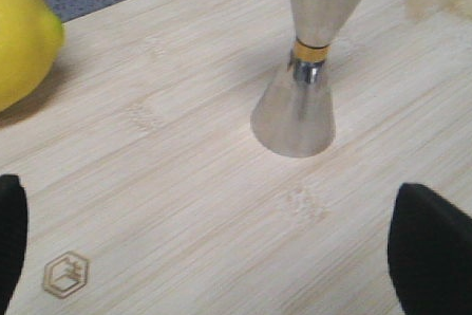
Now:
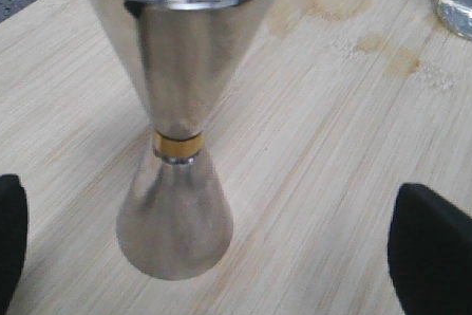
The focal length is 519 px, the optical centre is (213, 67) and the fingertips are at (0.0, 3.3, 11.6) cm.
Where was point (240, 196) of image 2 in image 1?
[345, 119]
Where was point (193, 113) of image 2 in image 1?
[325, 24]
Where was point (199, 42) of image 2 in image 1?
out of view
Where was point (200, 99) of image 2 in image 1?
[329, 14]
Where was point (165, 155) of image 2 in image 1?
[298, 59]
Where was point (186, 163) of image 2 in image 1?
[311, 67]
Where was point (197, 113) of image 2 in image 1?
[328, 24]
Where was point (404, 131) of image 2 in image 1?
out of view
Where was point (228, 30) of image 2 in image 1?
out of view
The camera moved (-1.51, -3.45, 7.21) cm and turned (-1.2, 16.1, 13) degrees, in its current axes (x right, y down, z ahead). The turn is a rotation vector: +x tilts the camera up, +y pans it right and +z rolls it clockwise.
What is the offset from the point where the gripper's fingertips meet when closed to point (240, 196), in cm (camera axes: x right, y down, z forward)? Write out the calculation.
Match in image 1: (345, 119)
Lens distortion: small
Without the rotation = (345, 119) rotated by (1.2, -16.1, -13) degrees = (204, 93)
Disparity in y = 93 - 196 = -103 px
Pixels from centre = 93 - 67 = 26 px
Depth = (focal length * move down - pixels from centre * move ahead) / disparity = (519 * (-3.45) - 26 * 7.21) / (-103) = (-1790.55 - 187.46) / (-103) = -1978.01 / (-103) = 19.2 cm
Right of the camera = (x - centre x) * depth / focal length = (240 - 213) * 19.2 / 519 = 1.0 cm
Down from the camera = (y - centre y) * depth / focal length = (196 - 67) * 19.2 / 519 = 4.8 cm
From the fingertips = (right, down, depth) - fingertips = (1.0, 4.8, 19.2) - (0.0, 3.3, 11.6) = (1.0, 1.5, 7.6) cm
Would closing now pinch that exact spot? no
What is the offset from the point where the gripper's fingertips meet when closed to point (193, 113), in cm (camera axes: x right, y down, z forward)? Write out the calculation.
Match in image 1: (325, 24)
Lens distortion: small
Without the rotation = (325, 24) rotated by (1.2, -16.1, -13) degrees = (165, 7)
Disparity in y = 7 - 113 = -106 px
Pixels from centre = 7 - 67 = -60 px
Depth = (focal length * move down - pixels from centre * move ahead) / disparity = (519 * (-3.45) - (-60) * 7.21) / (-106) = (-1790.55 - (-432.6)) / (-106) = -1357.95 / (-106) = 12.8 cm
Right of the camera = (x - centre x) * depth / focal length = (193 - 213) * 12.8 / 519 = -0.5 cm
Down from the camera = (y - centre y) * depth / focal length = (113 - 67) * 12.8 / 519 = 1.1 cm
From the fingertips = (right, down, depth) - fingertips = (-0.5, 1.1, 12.8) - (0.0, 3.3, 11.6) = (-0.5, -2.2, 1.2) cm
Would closing now pinch that exact spot? no
